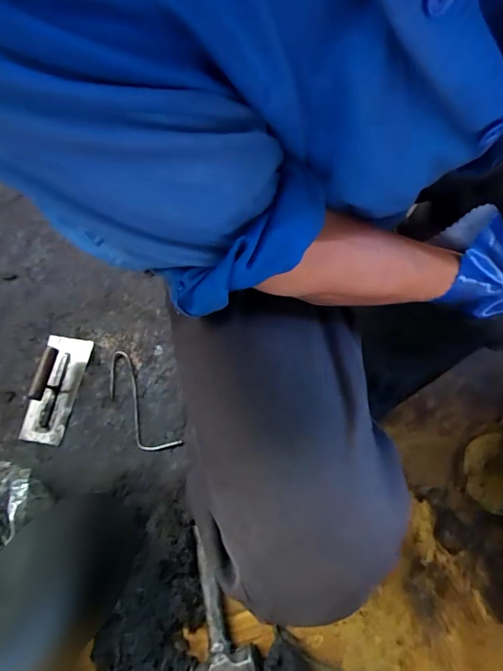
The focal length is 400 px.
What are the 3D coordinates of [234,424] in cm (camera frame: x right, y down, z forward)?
(-1.1, 5.8, 26.3)

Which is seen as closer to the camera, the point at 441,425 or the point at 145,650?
the point at 145,650

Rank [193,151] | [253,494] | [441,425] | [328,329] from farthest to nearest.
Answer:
[441,425] > [328,329] > [253,494] > [193,151]

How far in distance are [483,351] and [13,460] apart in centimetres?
87.6

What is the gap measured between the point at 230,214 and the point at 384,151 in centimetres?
12.2

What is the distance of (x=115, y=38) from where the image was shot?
14.8cm

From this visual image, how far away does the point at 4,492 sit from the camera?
1.786 feet

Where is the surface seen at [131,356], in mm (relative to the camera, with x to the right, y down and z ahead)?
(-232, 40, 784)

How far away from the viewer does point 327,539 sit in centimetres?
22.2

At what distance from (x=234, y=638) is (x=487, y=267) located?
63.1cm

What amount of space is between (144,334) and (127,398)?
0.126 metres

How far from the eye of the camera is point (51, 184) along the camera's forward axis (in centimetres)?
20.7

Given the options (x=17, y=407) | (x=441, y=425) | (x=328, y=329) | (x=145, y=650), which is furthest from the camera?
(x=17, y=407)

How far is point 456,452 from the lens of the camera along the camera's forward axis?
2.238 feet

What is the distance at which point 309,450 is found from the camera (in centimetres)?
24.3

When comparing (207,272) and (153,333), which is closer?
(207,272)

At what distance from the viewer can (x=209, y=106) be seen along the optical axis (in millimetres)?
192

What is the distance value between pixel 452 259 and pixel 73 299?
2.383 feet

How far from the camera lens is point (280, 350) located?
0.297 m

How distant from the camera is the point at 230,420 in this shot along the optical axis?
26.6 cm

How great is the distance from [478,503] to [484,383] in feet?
0.654

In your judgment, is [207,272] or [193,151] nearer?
[193,151]

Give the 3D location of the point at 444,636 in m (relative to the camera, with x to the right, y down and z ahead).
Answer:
(0.287, 0.448, 0.602)
